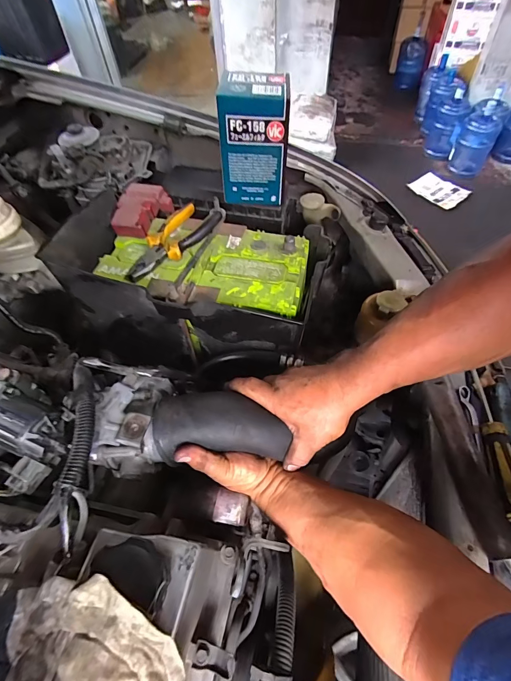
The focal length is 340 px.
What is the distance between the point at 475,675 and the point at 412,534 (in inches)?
4.74

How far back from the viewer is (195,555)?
28.6 cm

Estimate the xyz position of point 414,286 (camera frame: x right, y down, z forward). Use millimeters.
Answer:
(254, -85, 532)

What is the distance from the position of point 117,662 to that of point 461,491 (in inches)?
13.43

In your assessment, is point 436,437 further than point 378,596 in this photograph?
Yes

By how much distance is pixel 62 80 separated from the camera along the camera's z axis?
2.099 feet

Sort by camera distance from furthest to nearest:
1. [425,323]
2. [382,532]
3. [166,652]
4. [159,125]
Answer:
[159,125] > [425,323] > [382,532] > [166,652]

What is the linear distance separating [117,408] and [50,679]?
0.21 meters

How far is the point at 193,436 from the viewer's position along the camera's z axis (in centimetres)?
35.9

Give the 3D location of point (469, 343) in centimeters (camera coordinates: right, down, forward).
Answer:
(19.4, 0.4, 29.8)

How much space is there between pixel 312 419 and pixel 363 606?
0.527ft

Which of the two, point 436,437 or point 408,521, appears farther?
point 436,437

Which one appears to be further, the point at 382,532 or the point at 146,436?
the point at 146,436

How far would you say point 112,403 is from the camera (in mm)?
376

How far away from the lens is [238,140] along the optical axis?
1.695 feet

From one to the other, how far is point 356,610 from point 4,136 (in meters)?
0.86

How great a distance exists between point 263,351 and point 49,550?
0.32 m

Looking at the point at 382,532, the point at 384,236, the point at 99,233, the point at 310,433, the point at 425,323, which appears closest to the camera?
the point at 382,532

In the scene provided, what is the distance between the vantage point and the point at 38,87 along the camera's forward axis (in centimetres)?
64.5

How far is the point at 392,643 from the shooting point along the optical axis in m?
0.23

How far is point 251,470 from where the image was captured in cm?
37.2

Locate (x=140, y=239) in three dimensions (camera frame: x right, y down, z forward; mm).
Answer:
(-173, -151, 540)

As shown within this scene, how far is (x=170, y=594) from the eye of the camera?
10.66 inches
